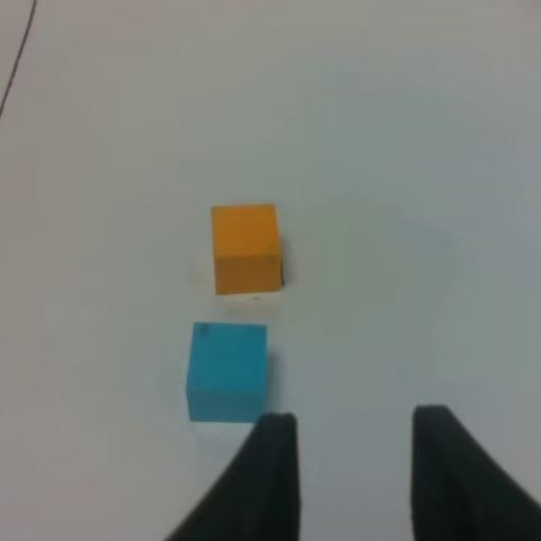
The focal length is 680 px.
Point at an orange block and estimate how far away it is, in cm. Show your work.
Pixel: (247, 242)
Opposite edges: (244, 206), (249, 292)
Apparent size = √((249 − 244)² + (292 − 206)²) = 86 px
Physical size ≈ 5.4 cm
Distance from the camera = focal length × physical size / apparent size = 680 × 5.4 / 86 = 42.7 cm
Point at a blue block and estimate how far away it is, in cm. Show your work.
Pixel: (227, 365)
Opposite edges: (224, 421), (228, 324)
Apparent size = √((228 − 224)² + (421 − 324)²) = 97 px
Physical size ≈ 5.3 cm
Distance from the camera = focal length × physical size / apparent size = 680 × 5.3 / 97 = 37.2 cm
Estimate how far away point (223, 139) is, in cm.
52.1
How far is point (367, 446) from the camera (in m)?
0.372
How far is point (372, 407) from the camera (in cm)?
38.7
